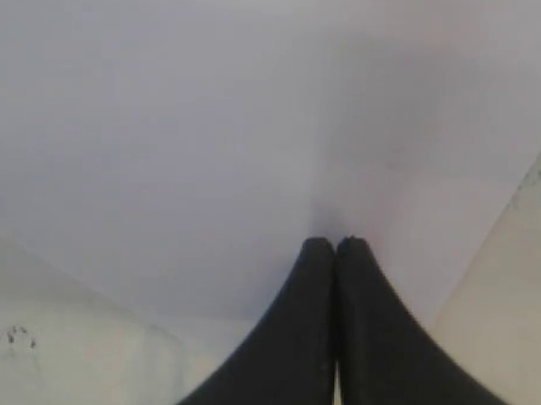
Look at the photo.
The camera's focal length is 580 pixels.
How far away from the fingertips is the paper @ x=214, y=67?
2.0 inches, roughly.
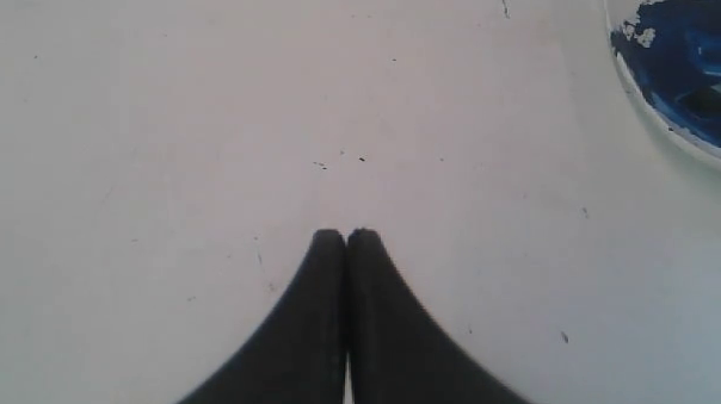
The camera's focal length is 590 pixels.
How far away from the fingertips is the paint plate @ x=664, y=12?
16.1 inches, roughly.
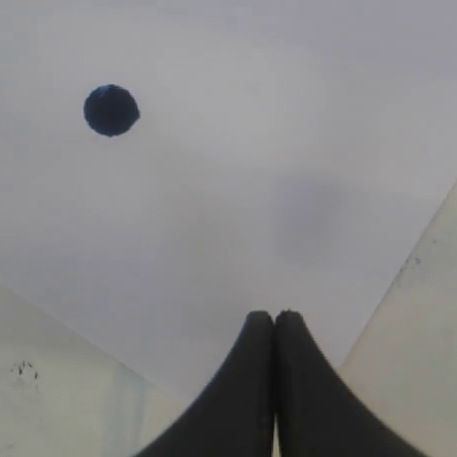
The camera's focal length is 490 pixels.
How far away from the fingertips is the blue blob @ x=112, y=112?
3.4 inches, roughly.
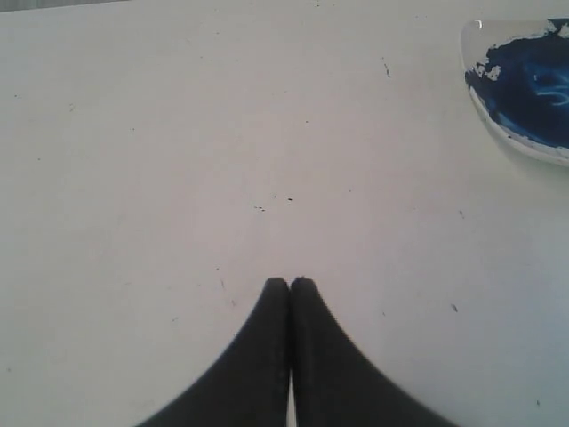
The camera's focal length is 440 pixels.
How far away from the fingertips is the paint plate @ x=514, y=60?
15.5 inches, roughly.
